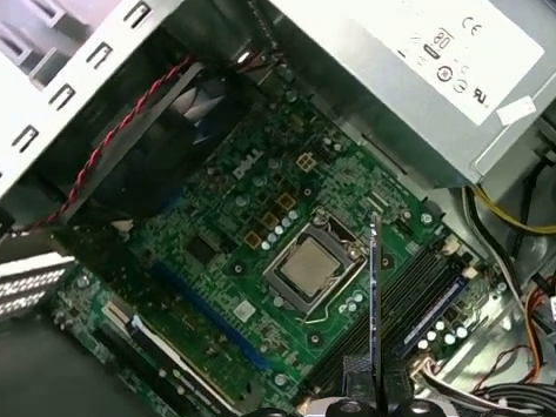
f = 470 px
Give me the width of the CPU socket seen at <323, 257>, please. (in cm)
Around 6.7 cm

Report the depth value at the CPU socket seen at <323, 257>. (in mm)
Around 330 mm

